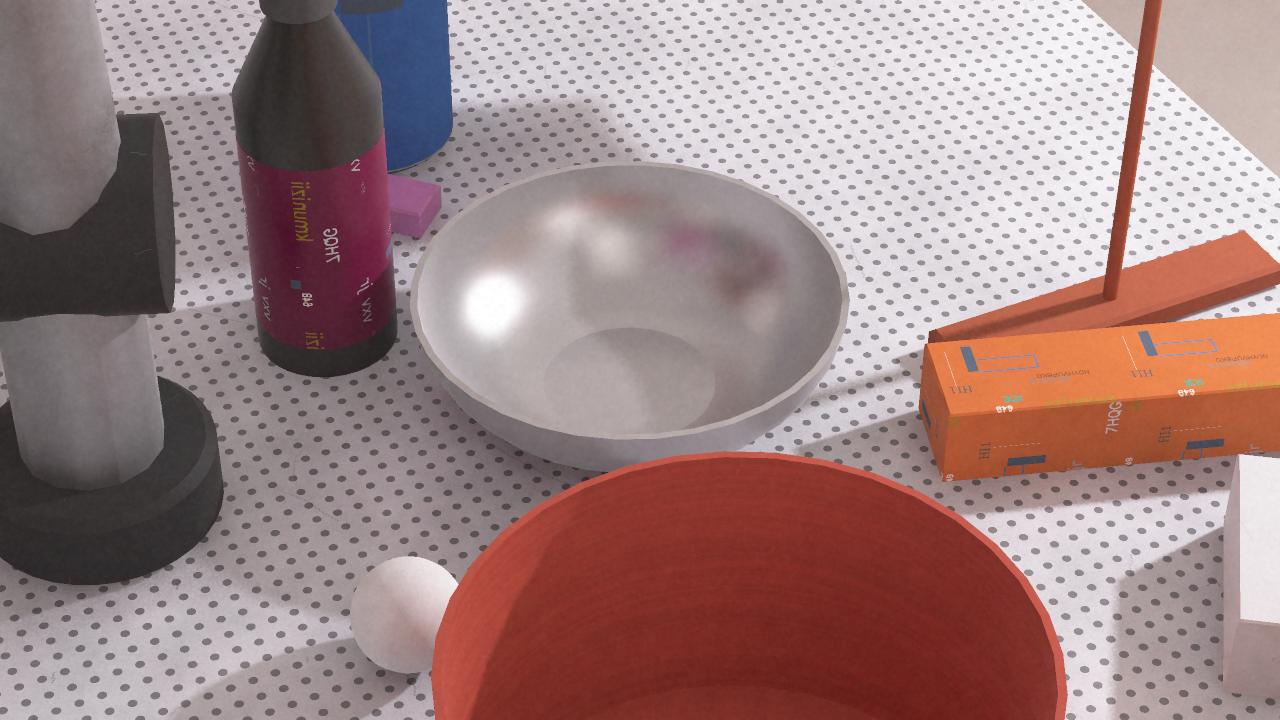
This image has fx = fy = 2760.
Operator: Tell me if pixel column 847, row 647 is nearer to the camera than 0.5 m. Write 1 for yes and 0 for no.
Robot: 0
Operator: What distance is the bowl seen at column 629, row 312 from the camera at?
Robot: 1.176 m
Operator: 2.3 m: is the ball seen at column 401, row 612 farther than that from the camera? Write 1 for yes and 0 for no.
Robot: 0
